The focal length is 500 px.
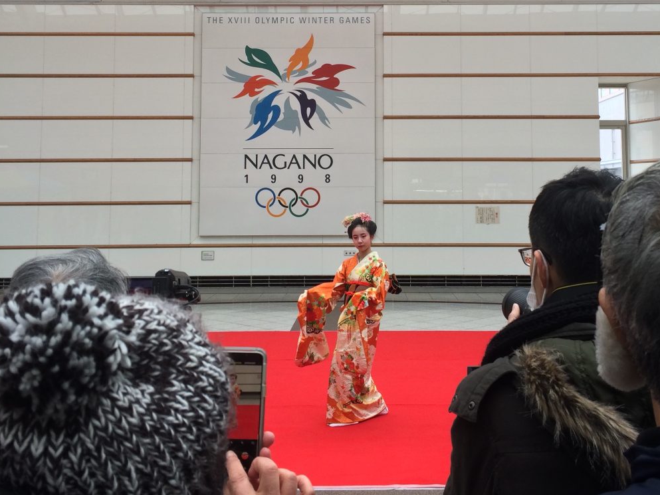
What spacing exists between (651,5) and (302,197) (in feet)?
24.0

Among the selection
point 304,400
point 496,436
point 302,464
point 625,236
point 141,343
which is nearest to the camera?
point 141,343

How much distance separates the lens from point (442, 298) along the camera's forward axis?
27.6 feet

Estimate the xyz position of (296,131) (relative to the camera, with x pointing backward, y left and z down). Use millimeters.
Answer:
(-9114, 617, -2108)

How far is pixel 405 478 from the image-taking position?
2.45 metres

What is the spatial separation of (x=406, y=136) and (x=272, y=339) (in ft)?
17.0

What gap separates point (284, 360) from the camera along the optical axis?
473 centimetres

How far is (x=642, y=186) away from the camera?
23.9 inches

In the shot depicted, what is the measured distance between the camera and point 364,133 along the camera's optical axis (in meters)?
9.16

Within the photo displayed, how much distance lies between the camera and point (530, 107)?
9.15 meters

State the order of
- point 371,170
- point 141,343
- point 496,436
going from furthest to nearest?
point 371,170, point 496,436, point 141,343

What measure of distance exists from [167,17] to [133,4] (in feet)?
2.08

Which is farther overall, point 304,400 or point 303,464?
point 304,400

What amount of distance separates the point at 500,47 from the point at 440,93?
1.39 metres

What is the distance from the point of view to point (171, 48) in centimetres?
920

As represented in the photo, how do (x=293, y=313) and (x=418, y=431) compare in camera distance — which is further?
(x=293, y=313)

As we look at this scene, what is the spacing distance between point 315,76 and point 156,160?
330 centimetres

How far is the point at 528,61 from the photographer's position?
9176mm

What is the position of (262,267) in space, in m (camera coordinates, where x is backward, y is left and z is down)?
(-9.12, 1.22, 0.36)

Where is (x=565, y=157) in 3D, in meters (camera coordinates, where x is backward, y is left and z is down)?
(-9.12, -4.32, -1.65)

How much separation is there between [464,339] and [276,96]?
19.1ft

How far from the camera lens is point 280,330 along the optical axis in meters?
6.02
